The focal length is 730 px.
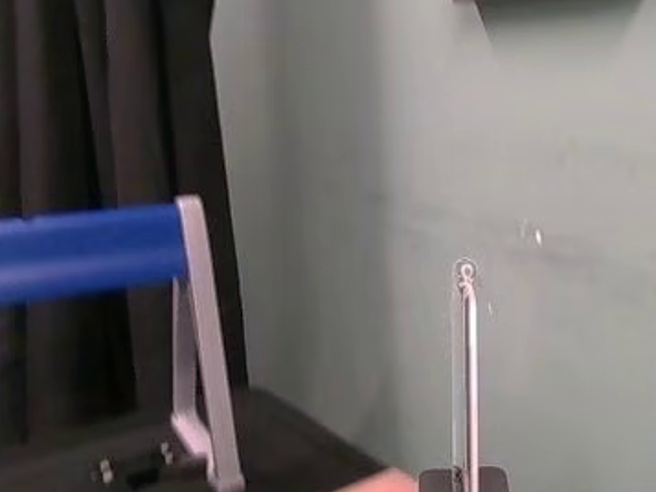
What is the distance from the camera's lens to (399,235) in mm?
1107

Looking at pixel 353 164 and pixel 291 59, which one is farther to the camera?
pixel 291 59

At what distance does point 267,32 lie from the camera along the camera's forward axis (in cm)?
135.4

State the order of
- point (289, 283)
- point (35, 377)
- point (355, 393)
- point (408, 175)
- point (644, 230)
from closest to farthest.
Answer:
point (644, 230)
point (408, 175)
point (35, 377)
point (355, 393)
point (289, 283)

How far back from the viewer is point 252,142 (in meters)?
1.472

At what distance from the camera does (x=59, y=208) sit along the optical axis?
1.145 meters

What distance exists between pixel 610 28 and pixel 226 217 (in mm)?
605

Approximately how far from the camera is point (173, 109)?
1.018m

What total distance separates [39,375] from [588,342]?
82.9 centimetres

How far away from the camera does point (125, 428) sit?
857mm

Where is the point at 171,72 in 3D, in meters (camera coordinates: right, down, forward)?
(-0.210, -0.237, 1.010)

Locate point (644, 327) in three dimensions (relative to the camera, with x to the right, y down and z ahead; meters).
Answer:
(0.344, 0.090, 0.755)

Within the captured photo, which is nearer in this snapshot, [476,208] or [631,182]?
[631,182]

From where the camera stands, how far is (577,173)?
801 millimetres

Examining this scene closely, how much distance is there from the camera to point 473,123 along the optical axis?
0.934 m

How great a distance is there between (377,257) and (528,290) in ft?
1.069

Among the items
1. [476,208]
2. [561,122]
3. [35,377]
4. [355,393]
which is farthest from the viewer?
[355,393]

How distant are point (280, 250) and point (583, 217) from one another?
0.747m

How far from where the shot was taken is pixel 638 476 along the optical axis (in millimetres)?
792

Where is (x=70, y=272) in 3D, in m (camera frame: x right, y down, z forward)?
(-0.221, 0.023, 0.660)

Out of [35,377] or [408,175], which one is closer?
[408,175]

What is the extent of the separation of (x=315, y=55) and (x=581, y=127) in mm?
572

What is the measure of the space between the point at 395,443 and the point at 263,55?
29.41 inches
